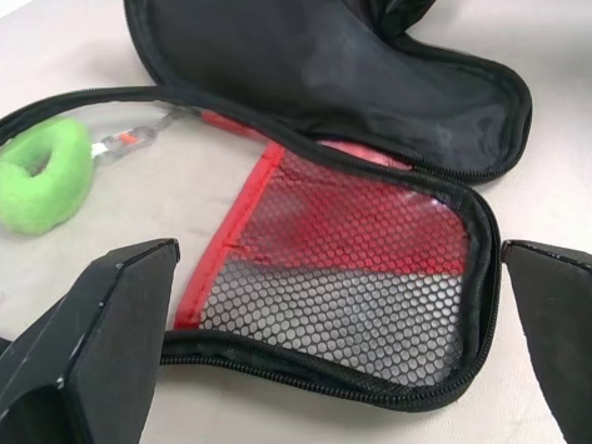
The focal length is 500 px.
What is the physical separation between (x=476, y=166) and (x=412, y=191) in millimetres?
37

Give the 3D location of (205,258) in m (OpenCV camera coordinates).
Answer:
(-0.039, 0.016, 0.216)

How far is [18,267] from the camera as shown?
230 millimetres

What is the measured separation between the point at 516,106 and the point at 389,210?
4.19 inches

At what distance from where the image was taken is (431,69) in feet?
0.99

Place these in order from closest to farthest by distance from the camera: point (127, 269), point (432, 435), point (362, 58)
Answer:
point (127, 269)
point (432, 435)
point (362, 58)

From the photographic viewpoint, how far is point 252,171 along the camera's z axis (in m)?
0.25

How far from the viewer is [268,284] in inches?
8.04

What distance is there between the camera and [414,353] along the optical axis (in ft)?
0.59

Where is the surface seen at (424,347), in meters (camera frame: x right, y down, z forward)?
(0.047, 0.046, 0.180)

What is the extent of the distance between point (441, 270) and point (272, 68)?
165mm

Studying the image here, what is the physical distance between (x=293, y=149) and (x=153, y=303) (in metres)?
0.18

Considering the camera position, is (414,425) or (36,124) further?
(36,124)

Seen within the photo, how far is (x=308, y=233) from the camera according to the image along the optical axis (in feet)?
0.73

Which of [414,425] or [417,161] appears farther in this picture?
[417,161]

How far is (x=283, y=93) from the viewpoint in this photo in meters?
0.29

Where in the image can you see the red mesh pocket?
(339, 274)

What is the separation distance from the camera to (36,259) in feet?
0.76
